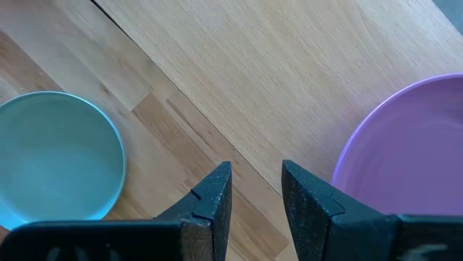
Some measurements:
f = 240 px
Horizontal and vertical move so the jaws point at the shelf board at (290, 72)? Round it.
Answer: Right 3 centimeters, up 3 centimeters.
distance from camera to the purple plate at (405, 151)? Round it.
Answer: 19 centimeters.
what's the forward distance to the shelf board at (290, 72) from the fingertips along the gripper's axis
Round it.
Answer: 9 centimeters.
The purple plate at (405, 151), left of the hand or right of it?
Answer: Right.
